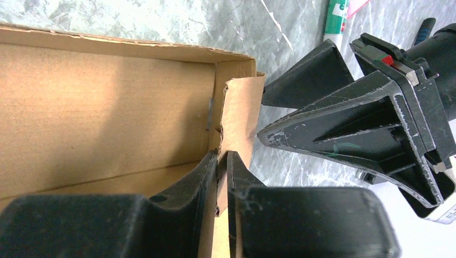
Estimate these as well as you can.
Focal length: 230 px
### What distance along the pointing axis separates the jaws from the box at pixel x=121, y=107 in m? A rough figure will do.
~0.03 meters.

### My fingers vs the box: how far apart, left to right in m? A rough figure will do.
0.07 meters left.

